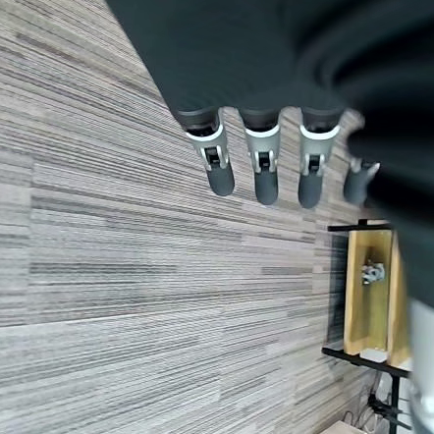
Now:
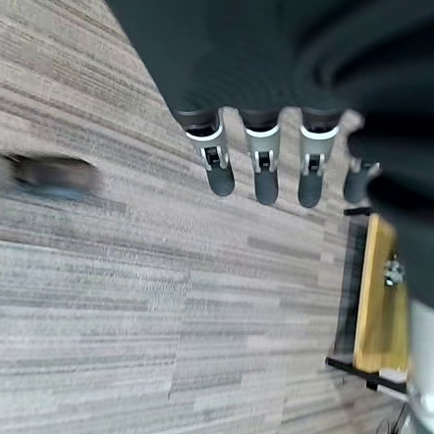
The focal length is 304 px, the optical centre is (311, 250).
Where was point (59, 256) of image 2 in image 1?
[138, 318]
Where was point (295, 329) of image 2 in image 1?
[298, 331]
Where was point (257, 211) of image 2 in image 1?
[265, 244]
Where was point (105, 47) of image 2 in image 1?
[149, 142]
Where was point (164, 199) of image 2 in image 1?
[202, 254]
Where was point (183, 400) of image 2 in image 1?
[228, 404]
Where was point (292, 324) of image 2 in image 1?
[296, 328]
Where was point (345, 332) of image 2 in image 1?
[333, 325]
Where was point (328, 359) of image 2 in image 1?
[323, 349]
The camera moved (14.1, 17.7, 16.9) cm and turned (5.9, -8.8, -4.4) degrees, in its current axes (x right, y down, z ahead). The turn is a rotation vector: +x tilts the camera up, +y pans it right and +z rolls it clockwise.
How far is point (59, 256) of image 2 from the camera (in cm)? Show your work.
Match in image 1: (138, 318)
Lens distortion: small
Without the rotation = (138, 318) rotated by (-5.9, 8.8, 4.4) degrees = (186, 334)
Shift in x = 186 - 59 = 127 px
Pixels from centre = 186 - 311 = -125 px
Depth = (focal length · move right - pixels from centre · move ahead) / shift = (304 · 14.1 - (-125) · 16.9) / 127 = (4286.4 - (-2112.5)) / 127 = 6398.9 / 127 = 50.4 cm
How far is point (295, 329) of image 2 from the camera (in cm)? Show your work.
Match in image 1: (298, 331)
Lens distortion: small
Without the rotation = (298, 331) rotated by (-5.9, 8.8, 4.4) degrees = (338, 367)
Shift in x = 338 - 295 = 43 px
Pixels from centre = 338 - 311 = 27 px
Depth = (focal length · move right - pixels from centre · move ahead) / shift = (304 · 14.1 - 27 · 16.9) / 43 = (4286.4 - 456.3) / 43 = 3830.1 / 43 = 89.1 cm
